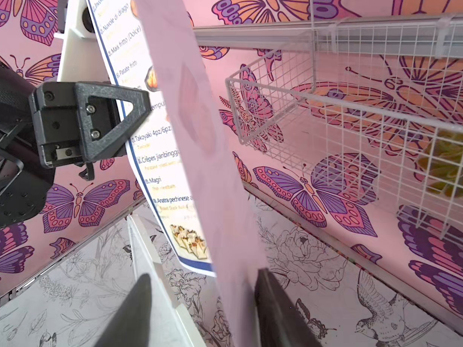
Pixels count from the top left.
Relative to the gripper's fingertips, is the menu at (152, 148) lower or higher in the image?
The menu at (152, 148) is higher in the image.
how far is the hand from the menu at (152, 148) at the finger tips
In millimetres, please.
I'd put it at 130 millimetres.
